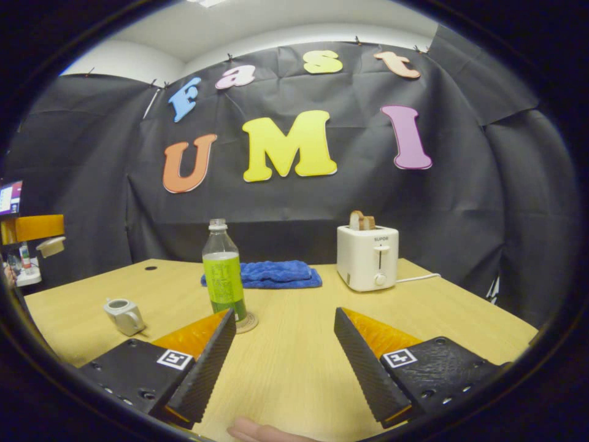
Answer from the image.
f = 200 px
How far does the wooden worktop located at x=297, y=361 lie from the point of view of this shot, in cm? The depth is 20.6 centimetres.
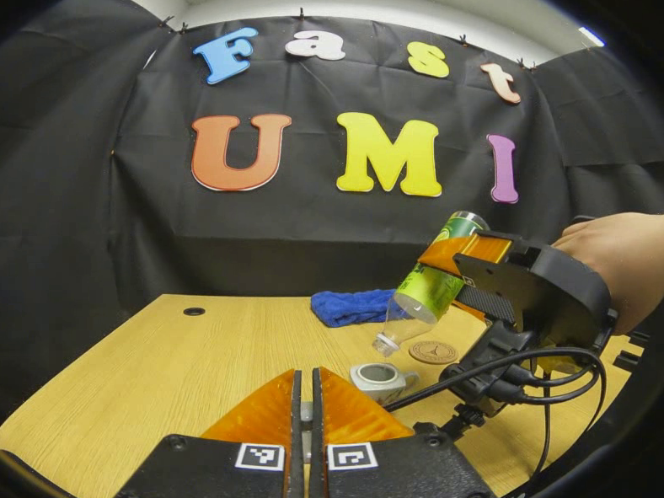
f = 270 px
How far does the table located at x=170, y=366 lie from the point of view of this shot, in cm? The depth is 30.5 centimetres.
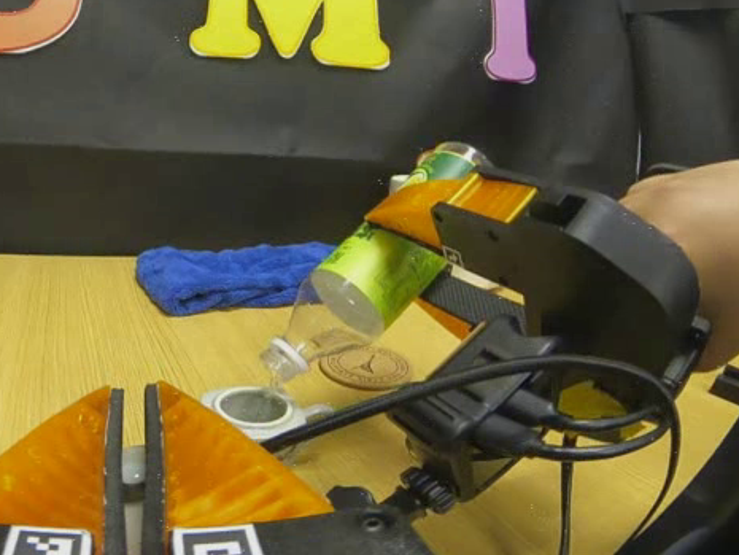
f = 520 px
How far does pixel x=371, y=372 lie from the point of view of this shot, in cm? The depth is 45.8 centimetres.
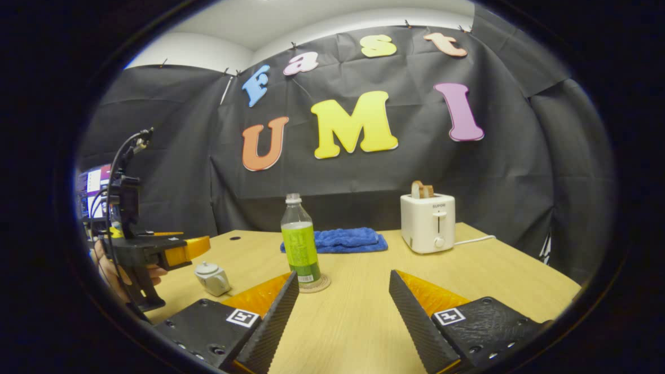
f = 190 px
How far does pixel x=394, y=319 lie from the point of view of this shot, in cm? The depth is 18.8 centimetres.
